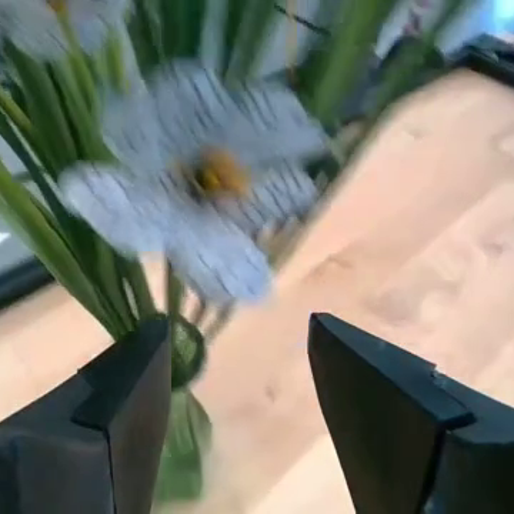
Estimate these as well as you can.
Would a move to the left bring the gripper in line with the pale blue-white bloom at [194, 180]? Yes.
